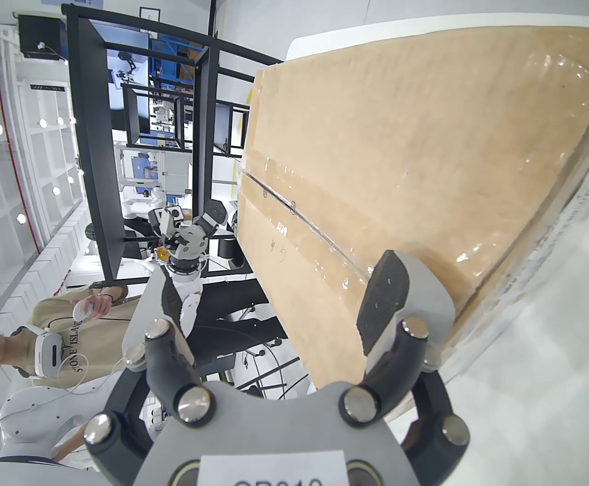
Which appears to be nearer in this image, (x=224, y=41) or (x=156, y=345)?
(x=156, y=345)

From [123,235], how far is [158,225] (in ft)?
2.27

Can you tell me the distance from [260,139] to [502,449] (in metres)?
0.40

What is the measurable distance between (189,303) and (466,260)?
525mm

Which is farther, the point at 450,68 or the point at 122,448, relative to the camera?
the point at 450,68

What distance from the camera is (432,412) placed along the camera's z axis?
6.3 centimetres

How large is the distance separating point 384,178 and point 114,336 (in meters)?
1.10

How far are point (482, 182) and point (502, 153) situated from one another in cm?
1.1

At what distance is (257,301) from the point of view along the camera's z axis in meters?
1.12

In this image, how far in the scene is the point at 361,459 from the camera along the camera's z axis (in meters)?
0.05

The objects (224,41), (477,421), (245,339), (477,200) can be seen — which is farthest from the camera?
(245,339)

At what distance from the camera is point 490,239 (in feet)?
0.25

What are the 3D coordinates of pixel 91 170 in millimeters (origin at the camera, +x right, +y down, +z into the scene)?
(-551, -192, 576)

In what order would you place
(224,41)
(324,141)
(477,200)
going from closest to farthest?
(477,200) → (324,141) → (224,41)

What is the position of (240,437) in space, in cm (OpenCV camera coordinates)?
(-1.2, 4.7, 5.1)

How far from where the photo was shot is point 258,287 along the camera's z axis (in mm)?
1121

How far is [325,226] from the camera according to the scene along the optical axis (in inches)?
6.36

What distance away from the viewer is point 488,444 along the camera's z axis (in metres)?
0.20

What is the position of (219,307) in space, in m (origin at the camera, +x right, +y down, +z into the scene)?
(-0.332, 0.309, 1.012)

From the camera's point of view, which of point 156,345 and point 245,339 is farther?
point 245,339

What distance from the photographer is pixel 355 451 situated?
0.159 feet

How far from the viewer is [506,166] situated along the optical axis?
0.07m

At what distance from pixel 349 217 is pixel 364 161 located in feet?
0.12
